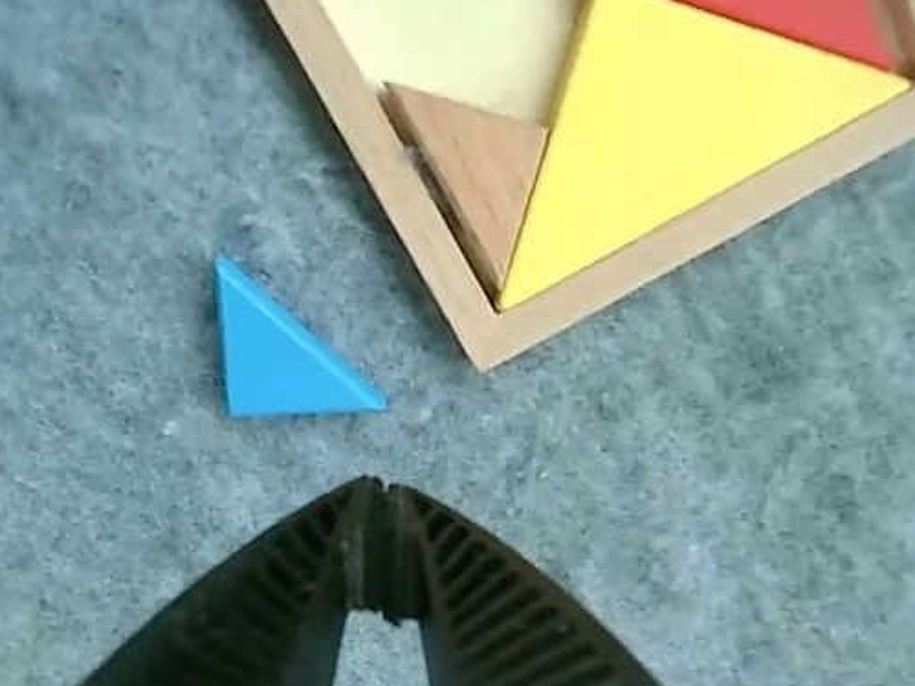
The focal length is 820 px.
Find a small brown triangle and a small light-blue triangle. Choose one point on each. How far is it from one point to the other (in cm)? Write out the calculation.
Small brown triangle: at (477, 164), depth: about 16.5 cm
Small light-blue triangle: at (277, 356), depth: about 17.5 cm
Offset across the image: about 5.7 cm
Depth offset = 17.5 - 16.5 = 1.0 cm
Total distance = sqrt(offset across the image^2 + depth offset^2) = sqrt(5.7^2 + 1.0^2) = 5.8 cm
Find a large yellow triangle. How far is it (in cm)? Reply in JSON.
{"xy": [677, 107], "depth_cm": 16.4}
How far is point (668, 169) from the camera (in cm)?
16.7
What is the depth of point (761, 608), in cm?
20.3
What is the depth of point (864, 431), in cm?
19.2
